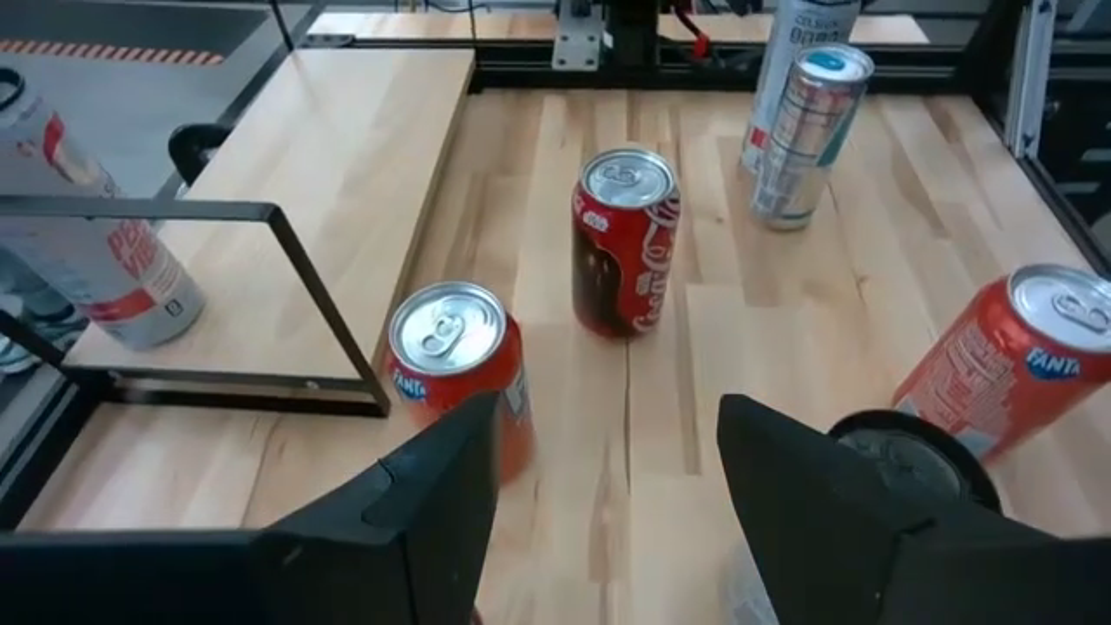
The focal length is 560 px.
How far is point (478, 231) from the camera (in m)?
0.48
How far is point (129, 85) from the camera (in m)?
2.28
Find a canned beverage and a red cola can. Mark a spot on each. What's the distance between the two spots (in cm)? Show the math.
Canned beverage: at (457, 349), depth ≈ 25.4 cm
Red cola can: at (627, 190), depth ≈ 31.8 cm
Difference in the image plane ≈ 12.1 cm
Depth difference = 31.8 - 25.4 = 6.4 cm
Total distance = √(difference in the image plane² + depth difference²) = √(12.1² + 6.4²) = 13.7 cm
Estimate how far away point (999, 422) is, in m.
0.29
